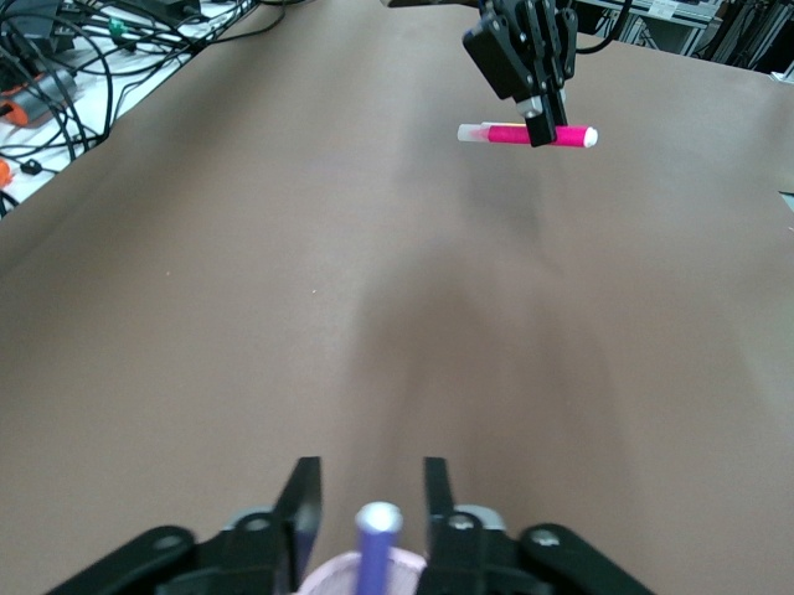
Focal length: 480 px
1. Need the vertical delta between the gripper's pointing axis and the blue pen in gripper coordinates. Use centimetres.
down by 2.9 cm
